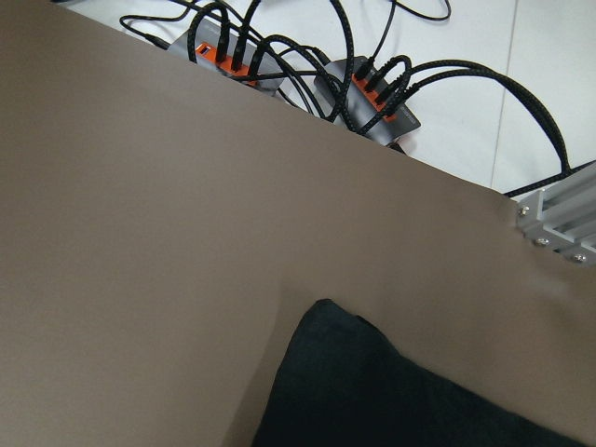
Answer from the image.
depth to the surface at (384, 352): 27 cm
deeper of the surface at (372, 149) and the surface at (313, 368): the surface at (372, 149)
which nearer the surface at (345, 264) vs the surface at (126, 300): the surface at (126, 300)
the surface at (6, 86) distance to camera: 27 cm
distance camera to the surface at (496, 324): 30 cm
